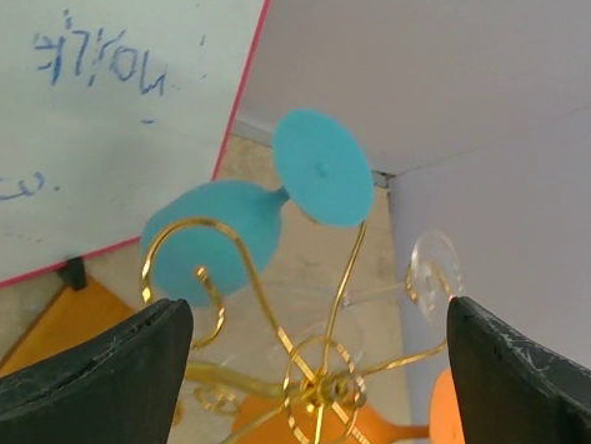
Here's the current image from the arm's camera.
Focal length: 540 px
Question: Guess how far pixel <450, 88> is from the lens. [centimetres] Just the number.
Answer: 69.3

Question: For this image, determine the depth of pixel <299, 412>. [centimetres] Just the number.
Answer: 28.7

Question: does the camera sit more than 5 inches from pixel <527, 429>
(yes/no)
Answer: No.

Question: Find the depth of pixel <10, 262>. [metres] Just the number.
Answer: 0.452

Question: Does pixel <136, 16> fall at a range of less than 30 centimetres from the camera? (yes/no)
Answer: No.

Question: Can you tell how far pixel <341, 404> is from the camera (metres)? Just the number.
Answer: 0.280

